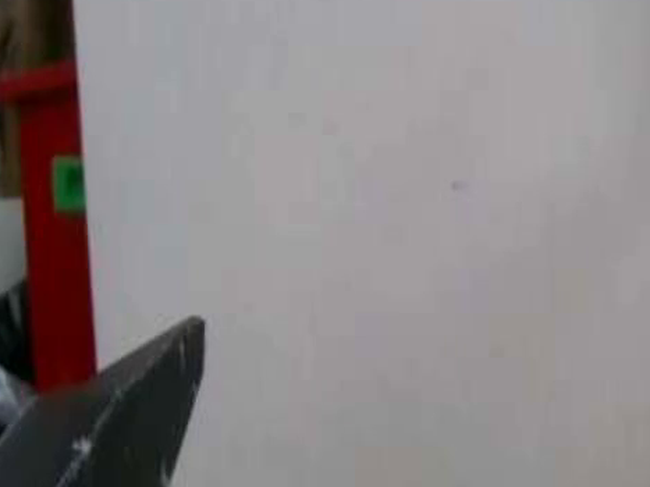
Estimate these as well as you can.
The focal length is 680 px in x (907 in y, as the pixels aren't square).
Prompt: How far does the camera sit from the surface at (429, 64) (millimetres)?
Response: Somewhere near 451 mm.

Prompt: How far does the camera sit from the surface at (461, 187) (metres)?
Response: Looks like 0.449 m.

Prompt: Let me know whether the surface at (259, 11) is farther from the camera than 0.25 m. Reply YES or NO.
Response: YES

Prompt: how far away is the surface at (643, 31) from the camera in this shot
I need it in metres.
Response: It's 0.407 m away.

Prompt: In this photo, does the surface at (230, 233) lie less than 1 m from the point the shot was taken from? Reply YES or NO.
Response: YES

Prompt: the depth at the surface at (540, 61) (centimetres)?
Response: Around 42.9 cm.

